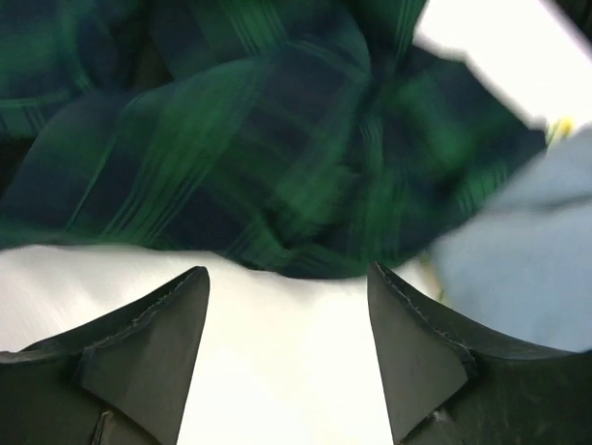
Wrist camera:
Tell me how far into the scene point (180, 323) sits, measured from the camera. 0.113 m
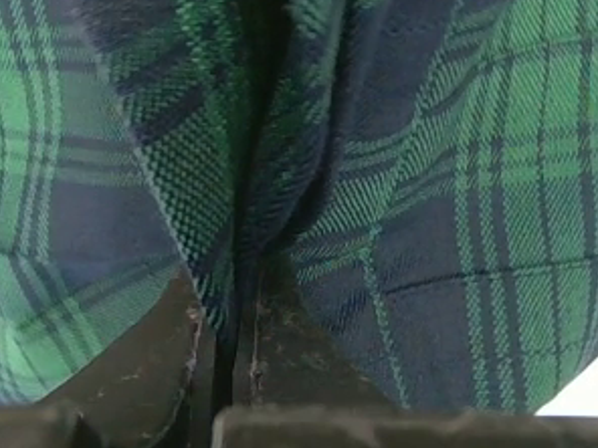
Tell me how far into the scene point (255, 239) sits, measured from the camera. 0.133 m
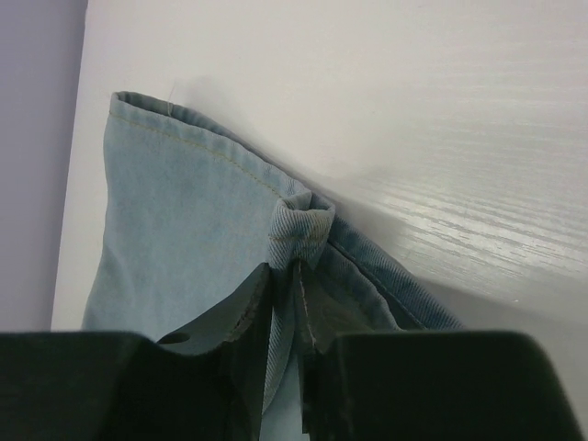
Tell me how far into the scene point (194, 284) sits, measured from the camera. 0.218 m
